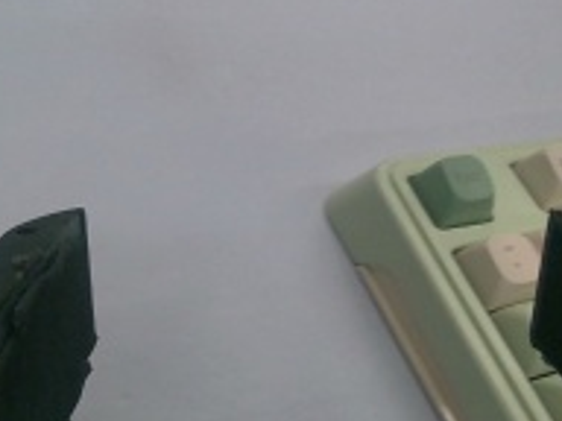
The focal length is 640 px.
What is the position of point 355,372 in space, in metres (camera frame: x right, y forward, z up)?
(0.020, 0.173, -0.045)

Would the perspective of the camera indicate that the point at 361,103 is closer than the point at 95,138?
No

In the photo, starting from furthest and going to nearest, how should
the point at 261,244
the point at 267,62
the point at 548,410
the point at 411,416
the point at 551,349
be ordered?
the point at 267,62, the point at 261,244, the point at 411,416, the point at 548,410, the point at 551,349

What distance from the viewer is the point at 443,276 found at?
168 millimetres

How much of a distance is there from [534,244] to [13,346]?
141mm

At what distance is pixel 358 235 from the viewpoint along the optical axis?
19.6cm

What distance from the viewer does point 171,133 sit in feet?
0.75

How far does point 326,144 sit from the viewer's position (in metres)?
0.24

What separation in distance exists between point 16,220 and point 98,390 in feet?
0.20

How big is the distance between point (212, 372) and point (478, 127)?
0.16 meters

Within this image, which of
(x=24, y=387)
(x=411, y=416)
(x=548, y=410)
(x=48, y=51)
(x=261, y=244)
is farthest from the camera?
(x=48, y=51)

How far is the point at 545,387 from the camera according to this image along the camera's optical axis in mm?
149

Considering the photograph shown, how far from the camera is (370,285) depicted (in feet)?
0.63

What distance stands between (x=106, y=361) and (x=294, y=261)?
2.57 inches

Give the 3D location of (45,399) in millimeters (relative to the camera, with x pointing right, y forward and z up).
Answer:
(-29, 76, -23)

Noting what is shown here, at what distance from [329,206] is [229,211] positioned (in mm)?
33

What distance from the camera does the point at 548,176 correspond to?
19.1cm

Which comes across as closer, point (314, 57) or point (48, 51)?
point (48, 51)

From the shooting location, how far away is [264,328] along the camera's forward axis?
6.99 inches

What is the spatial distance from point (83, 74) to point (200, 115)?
4.8cm

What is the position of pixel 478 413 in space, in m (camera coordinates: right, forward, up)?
(0.048, 0.155, -0.050)

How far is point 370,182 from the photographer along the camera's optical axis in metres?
0.19

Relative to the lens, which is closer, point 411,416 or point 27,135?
point 411,416
